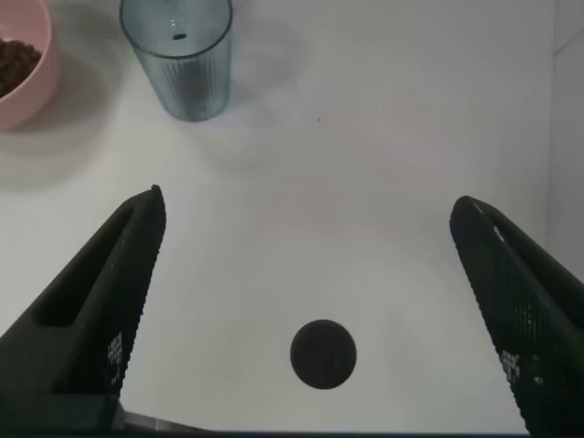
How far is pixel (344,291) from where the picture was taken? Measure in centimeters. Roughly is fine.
approx. 37 centimeters
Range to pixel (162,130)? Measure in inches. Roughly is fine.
approx. 15 inches
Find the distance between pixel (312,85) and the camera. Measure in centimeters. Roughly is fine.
approx. 42 centimeters
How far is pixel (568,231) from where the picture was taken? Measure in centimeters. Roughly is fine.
approx. 38 centimeters
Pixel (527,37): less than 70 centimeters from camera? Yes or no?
yes
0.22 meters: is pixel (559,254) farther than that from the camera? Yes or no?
yes
